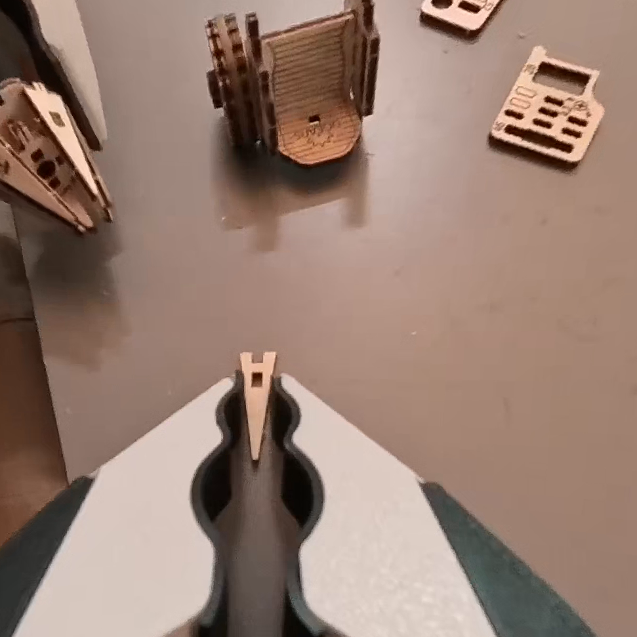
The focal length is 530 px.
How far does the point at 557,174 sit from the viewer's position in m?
0.18

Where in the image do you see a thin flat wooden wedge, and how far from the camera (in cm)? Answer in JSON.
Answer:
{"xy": [256, 395], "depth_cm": 15.3}

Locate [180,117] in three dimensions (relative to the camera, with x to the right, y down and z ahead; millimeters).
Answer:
(-52, -67, 200)

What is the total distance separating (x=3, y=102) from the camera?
14.5cm

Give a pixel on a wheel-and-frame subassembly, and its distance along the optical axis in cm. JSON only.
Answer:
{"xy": [288, 88], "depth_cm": 18.0}

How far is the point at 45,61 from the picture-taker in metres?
0.16

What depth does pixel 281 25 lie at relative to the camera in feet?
0.71

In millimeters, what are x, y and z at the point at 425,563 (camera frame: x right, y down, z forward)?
(15, 37, 75)

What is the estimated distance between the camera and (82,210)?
15.3 cm

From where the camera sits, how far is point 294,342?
16.2 centimetres

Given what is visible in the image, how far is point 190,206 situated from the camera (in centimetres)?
18.5

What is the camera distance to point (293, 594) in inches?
2.69
